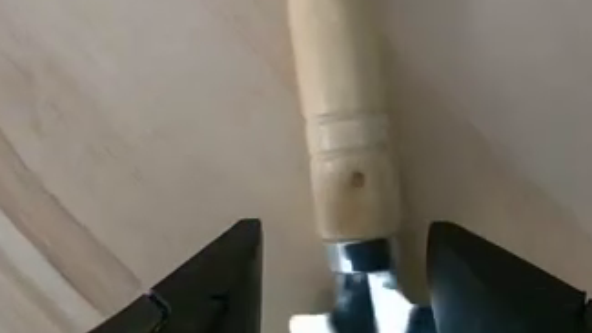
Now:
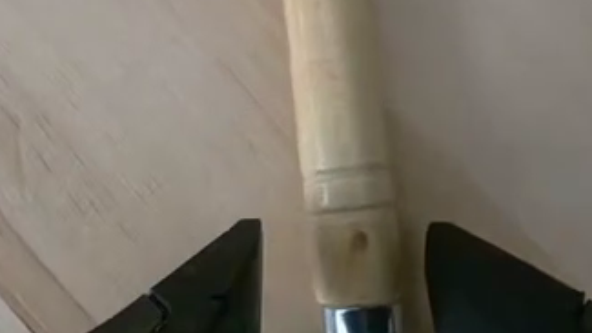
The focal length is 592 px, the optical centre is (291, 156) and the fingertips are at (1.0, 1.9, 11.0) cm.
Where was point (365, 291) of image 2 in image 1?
[364, 226]
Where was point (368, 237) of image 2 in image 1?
[366, 177]
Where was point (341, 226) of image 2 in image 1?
[341, 166]
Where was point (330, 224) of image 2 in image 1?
[330, 164]
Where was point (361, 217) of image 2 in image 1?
[359, 158]
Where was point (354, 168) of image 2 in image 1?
[351, 112]
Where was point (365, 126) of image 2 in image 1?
[361, 72]
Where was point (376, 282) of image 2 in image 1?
[374, 218]
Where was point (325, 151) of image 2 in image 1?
[324, 96]
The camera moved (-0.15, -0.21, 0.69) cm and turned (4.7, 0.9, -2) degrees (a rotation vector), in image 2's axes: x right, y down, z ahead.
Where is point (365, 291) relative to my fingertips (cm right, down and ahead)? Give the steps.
Match in image 1: (364, 226)
Lens distortion: small
Without the rotation = (364, 226) rotated by (-4.7, -0.9, 2) degrees = (352, 278)
Parallax in x = 352 - 365 = -13 px
Pixels from centre = 352 - 291 = 61 px
Depth = (focal length * move right - pixels from centre * move ahead) / parallax = (592 * (-0.15) - 61 * 0.69) / (-13) = (-88.8 - 42.09) / (-13) = -130.89 / (-13) = 10.1 cm
Right of the camera = (x - centre x) * depth / focal length = (365 - 291) * 10.1 / 592 = 1.3 cm
Down from the camera = (y - centre y) * depth / focal length = (291 - 156) * 10.1 / 592 = 2.3 cm
From the fingertips = (right, down, depth) - fingertips = (1.3, 2.3, 10.1) - (1.0, 1.9, 11.0) = (0.3, 0.4, -0.9) cm
Between the fingers? yes
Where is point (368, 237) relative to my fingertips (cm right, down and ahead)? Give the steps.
Match in image 1: (366, 177)
Lens distortion: small
Without the rotation = (366, 177) rotated by (-4.7, -0.9, 2) degrees = (355, 228)
Parallax in x = 355 - 368 = -13 px
Pixels from centre = 355 - 291 = 64 px
Depth = (focal length * move right - pixels from centre * move ahead) / parallax = (592 * (-0.15) - 64 * 0.69) / (-13) = (-88.8 - 44.16) / (-13) = -132.96 / (-13) = 10.2 cm
Right of the camera = (x - centre x) * depth / focal length = (368 - 291) * 10.2 / 592 = 1.3 cm
Down from the camera = (y - centre y) * depth / focal length = (237 - 156) * 10.2 / 592 = 1.4 cm
From the fingertips = (right, down, depth) - fingertips = (1.3, 1.4, 10.2) - (1.0, 1.9, 11.0) = (0.3, -0.5, -0.8) cm
Between the fingers? yes
